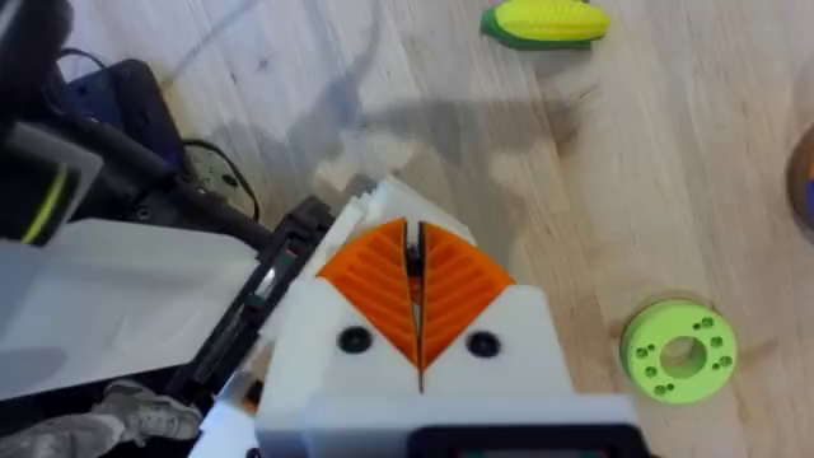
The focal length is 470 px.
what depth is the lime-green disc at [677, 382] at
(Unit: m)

about 0.387 m

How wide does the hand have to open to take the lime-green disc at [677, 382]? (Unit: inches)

about 3.5 in

